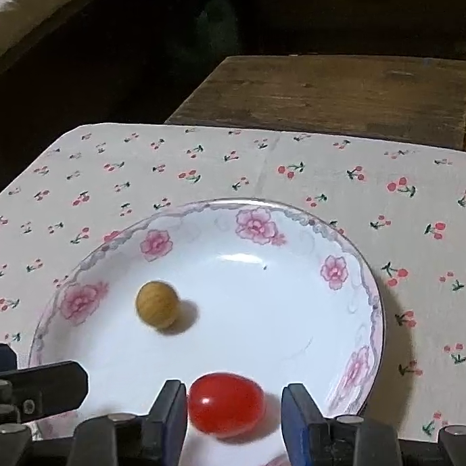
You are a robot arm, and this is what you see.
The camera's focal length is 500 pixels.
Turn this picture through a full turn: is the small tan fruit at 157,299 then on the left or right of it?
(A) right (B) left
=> (B)
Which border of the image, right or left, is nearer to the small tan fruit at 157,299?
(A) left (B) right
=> (A)
